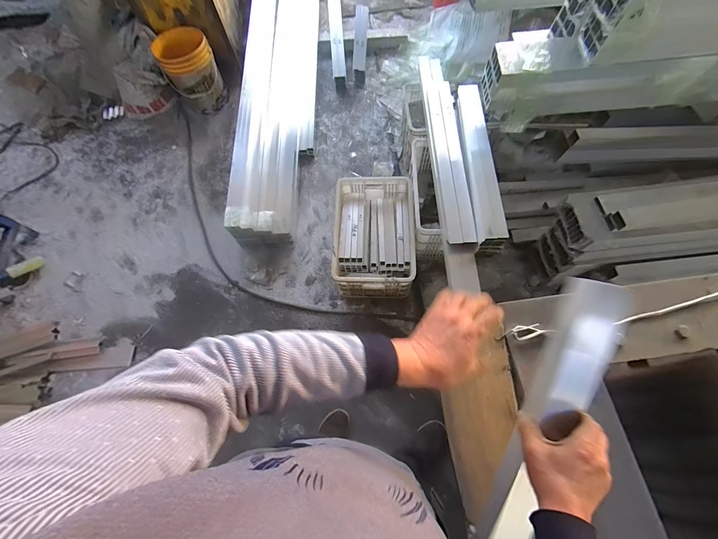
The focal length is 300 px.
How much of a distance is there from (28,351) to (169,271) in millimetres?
583

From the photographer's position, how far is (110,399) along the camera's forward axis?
0.731ft

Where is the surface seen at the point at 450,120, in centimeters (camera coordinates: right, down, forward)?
(39.7, -64.6, 131.3)

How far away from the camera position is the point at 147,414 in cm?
22.7

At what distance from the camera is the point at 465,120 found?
4.168 feet

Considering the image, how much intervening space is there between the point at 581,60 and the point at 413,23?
1388mm

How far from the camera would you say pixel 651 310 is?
0.628 metres

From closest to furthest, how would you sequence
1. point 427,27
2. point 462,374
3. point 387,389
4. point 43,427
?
point 43,427
point 462,374
point 387,389
point 427,27

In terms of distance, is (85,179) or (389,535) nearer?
(389,535)

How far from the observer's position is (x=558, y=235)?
1.176 m

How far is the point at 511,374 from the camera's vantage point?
23.63 inches

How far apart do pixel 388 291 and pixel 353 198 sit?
448mm

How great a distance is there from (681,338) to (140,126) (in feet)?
7.857

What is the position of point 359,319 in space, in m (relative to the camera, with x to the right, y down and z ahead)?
(0.001, 0.229, 1.395)

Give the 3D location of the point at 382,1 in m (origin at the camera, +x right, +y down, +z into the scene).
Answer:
(0.163, -1.849, 2.084)

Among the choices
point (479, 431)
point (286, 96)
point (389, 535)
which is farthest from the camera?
point (286, 96)

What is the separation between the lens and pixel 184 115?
1.765 metres

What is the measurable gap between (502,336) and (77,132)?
239.5cm

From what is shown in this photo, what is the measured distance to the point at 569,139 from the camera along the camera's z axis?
1166 millimetres

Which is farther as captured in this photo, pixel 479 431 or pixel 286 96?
pixel 286 96

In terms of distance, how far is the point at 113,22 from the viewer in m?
1.704

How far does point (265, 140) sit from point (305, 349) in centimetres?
144.2

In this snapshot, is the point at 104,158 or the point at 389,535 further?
the point at 104,158
